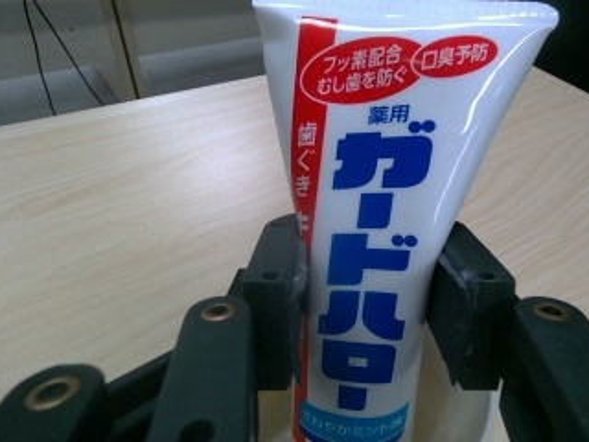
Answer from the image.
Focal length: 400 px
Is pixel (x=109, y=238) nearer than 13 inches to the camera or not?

yep

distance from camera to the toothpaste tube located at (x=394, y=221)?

3.1 inches

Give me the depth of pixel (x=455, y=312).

3.0 inches

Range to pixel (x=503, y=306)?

2.8 inches

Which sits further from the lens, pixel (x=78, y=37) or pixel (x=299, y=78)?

pixel (x=78, y=37)

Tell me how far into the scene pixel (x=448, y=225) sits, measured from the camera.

3.2 inches

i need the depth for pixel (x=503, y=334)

2.8 inches

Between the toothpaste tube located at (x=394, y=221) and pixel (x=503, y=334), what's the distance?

1.2 inches

